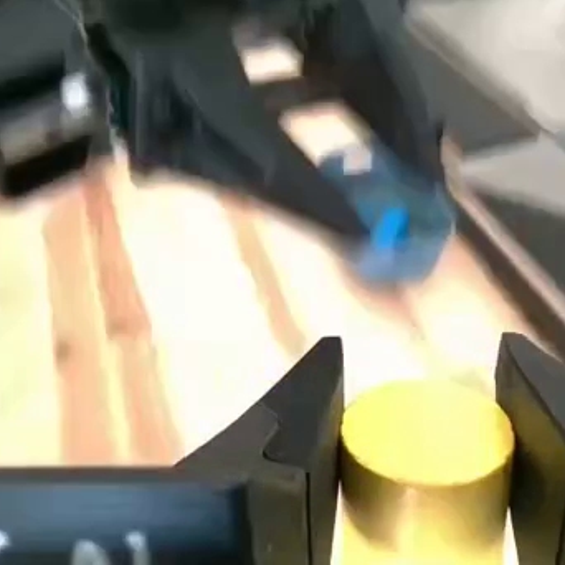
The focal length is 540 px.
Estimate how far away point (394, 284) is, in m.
0.542
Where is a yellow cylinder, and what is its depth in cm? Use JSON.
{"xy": [427, 432], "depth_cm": 8.8}
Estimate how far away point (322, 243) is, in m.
0.579
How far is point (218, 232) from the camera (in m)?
0.581
